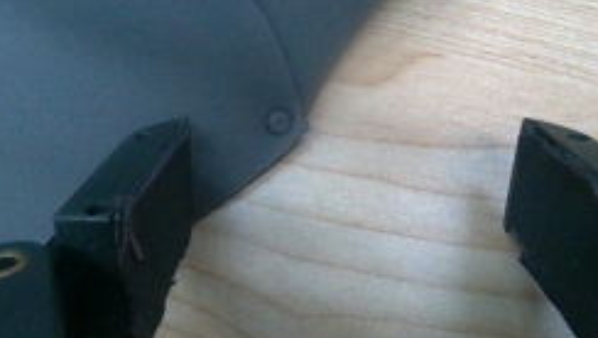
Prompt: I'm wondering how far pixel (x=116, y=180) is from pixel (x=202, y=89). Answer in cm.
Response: 4.0 cm

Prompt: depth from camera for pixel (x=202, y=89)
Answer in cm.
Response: 11.1 cm

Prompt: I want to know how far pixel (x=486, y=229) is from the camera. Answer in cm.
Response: 11.4 cm

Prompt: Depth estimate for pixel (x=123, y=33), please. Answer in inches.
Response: 4.0 in

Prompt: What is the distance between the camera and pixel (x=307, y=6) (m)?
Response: 0.109 m

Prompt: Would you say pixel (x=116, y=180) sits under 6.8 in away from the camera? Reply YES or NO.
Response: YES

